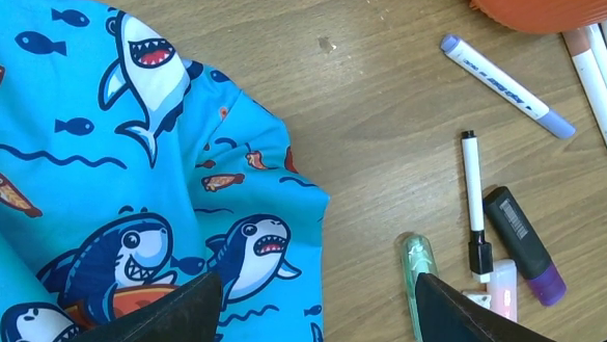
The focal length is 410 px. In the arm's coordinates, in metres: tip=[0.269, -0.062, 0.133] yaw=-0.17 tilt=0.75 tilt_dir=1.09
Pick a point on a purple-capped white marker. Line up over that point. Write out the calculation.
Purple-capped white marker: pixel (458, 49)
Going straight down, the gripper lands at: (277, 233)
Error right in the picture ≈ 0.119 m
Error up in the picture ≈ 0.115 m
Picture right, in the arm's axes = (cos(yaw), sin(yaw)) = (cos(-0.17), sin(-0.17)) = (0.986, -0.169)
Picture up, in the arm's axes = (-sin(yaw), cos(yaw)) = (0.169, 0.986)
Move = error right * picture right + error up * picture up = 0.119 * (0.986, -0.169) + 0.115 * (0.169, 0.986) = (0.137, 0.093) m
Target = tip + move = (0.269, -0.062) + (0.137, 0.093) = (0.406, 0.031) m
Distance to move = sqrt(0.137^2 + 0.093^2) = 0.166 m
Already lined up (within 0.02 m)? 0.166 >= 0.02, so no
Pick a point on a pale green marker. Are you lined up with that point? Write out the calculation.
Pale green marker: pixel (418, 261)
Going straight down, the gripper lands at: (277, 233)
Error right in the picture ≈ 0.099 m
Error up in the picture ≈ -0.026 m
Picture right, in the arm's axes = (cos(yaw), sin(yaw)) = (cos(-0.17), sin(-0.17)) = (0.986, -0.169)
Picture up, in the arm's axes = (-sin(yaw), cos(yaw)) = (0.169, 0.986)
Move = error right * picture right + error up * picture up = 0.099 * (0.986, -0.169) + (-0.026) * (0.169, 0.986) = (0.093, -0.042) m
Target = tip + move = (0.269, -0.062) + (0.093, -0.042) = (0.362, -0.104) m
Distance to move = sqrt(0.093^2 + (-0.042)^2) = 0.102 m
Lined up (within 0.02 m)? 0.102 >= 0.02, so no
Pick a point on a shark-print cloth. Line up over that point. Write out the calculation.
Shark-print cloth: pixel (148, 178)
Going straight down, the gripper lands at: (277, 233)
Error right in the picture ≈ -0.066 m
Error up in the picture ≈ 0.035 m
Picture right, in the arm's axes = (cos(yaw), sin(yaw)) = (cos(-0.17), sin(-0.17)) = (0.986, -0.169)
Picture up, in the arm's axes = (-sin(yaw), cos(yaw)) = (0.169, 0.986)
Move = error right * picture right + error up * picture up = -0.066 * (0.986, -0.169) + 0.035 * (0.169, 0.986) = (-0.059, 0.046) m
Target = tip + move = (0.269, -0.062) + (-0.059, 0.046) = (0.210, -0.016) m
Distance to move = sqrt((-0.059)^2 + 0.046^2) = 0.075 m
Already lined up (within 0.02 m)? 0.075 >= 0.02, so no
